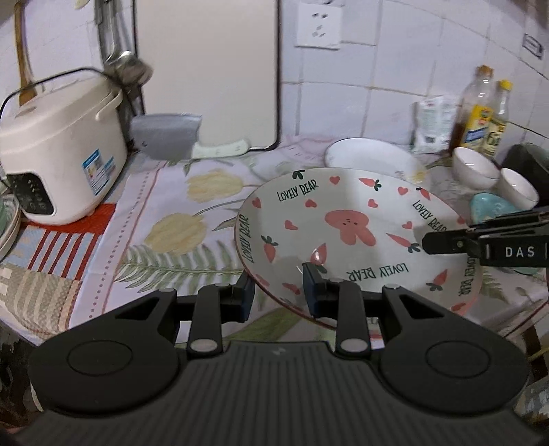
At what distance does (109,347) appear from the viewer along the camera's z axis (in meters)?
0.052

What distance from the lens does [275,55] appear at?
0.394 metres

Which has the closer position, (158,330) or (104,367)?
(104,367)

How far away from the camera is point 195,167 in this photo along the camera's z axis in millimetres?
453

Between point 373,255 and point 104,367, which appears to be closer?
point 104,367

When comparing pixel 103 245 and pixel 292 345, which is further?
pixel 103 245

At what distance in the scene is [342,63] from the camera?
17.22 inches

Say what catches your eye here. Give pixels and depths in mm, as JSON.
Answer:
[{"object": "floral cloth", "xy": [164, 240], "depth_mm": 337}, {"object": "cream rice cooker", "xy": [61, 158], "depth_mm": 270}, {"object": "rabbit plate", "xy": [349, 240], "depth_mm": 207}, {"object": "cleaver", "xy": [168, 141], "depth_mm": 466}, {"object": "cutting board", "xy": [205, 72], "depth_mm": 406}]

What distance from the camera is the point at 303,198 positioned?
9.34 inches

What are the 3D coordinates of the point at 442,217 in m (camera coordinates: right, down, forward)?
(0.152, 0.005, 0.200)

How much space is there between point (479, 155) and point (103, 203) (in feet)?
2.611

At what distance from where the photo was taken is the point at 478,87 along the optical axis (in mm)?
407

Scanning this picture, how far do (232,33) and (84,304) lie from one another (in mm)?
485

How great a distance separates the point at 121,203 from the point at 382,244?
1.335 ft

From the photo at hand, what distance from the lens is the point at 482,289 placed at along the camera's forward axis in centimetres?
26.9

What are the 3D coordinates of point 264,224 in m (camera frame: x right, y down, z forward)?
(-0.010, 0.009, 0.202)

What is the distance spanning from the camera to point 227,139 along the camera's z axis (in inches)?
19.14

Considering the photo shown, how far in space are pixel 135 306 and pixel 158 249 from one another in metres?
0.277
